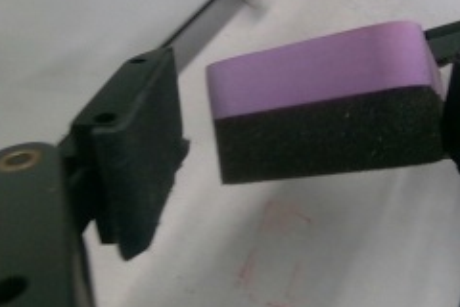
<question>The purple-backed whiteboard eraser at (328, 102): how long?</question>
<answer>Approx. 2.2 inches</answer>
